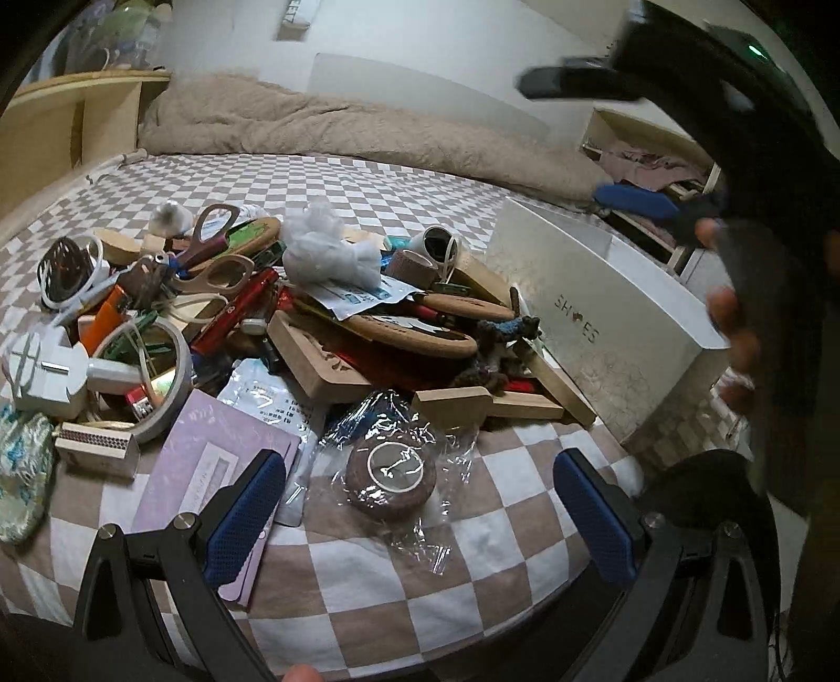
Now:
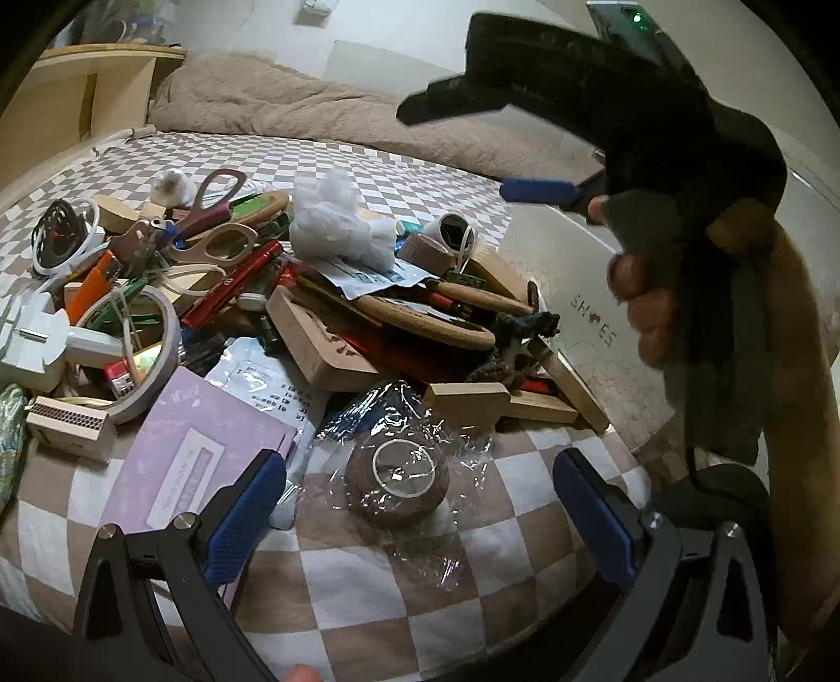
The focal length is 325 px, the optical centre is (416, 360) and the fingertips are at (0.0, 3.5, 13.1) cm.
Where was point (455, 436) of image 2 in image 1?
[441, 436]
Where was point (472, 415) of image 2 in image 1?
[457, 417]
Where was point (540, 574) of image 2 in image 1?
[530, 560]
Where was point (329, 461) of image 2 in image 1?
[331, 465]
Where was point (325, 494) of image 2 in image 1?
[328, 493]
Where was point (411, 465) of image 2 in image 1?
[401, 464]
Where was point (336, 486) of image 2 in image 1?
[337, 485]
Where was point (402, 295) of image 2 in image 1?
[390, 310]
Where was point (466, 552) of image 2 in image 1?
[457, 540]
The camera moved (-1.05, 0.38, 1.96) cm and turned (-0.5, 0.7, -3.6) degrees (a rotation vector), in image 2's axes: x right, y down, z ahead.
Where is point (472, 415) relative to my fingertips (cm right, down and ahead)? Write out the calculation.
Same point in image 1: (457, 417)
Lens distortion: small
Corrected for the turn = (457, 417) rotated by (0.5, -0.7, 3.6) degrees = (449, 416)
Disparity in x = 449 - 472 = -23 px
Pixels from centre = 449 - 416 = 33 px
Depth = (focal length · move right - pixels from centre · move ahead) / disparity = (325 · (-1.05) - 33 · 1.96) / (-23) = (-341.25 - 64.68) / (-23) = -405.93 / (-23) = 17.6 cm
Right of the camera = (x - centre x) · depth / focal length = (472 - 416) · 17.6 / 325 = 3.0 cm
Down from the camera = (y - centre y) · depth / focal length = (415 - 360) · 17.6 / 325 = 3.0 cm
Offset = (right, down, depth) - fingertips = (3.0, 3.0, 17.6) - (0.0, 3.5, 13.1) = (3.0, -0.5, 4.5) cm
Would closing now pinch that exact spot? no
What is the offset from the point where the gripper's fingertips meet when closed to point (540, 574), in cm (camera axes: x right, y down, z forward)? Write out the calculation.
Same point in image 1: (530, 560)
Lens distortion: too large to triangulate
Estimated depth ≈ 14.3 cm
Right of the camera ≈ 6.9 cm
Down from the camera ≈ 12.0 cm
Offset = (right, down, depth) - fingertips = (6.9, 12.0, 14.3) - (0.0, 3.5, 13.1) = (6.9, 8.5, 1.2) cm
Would closing now pinch that exact spot? no
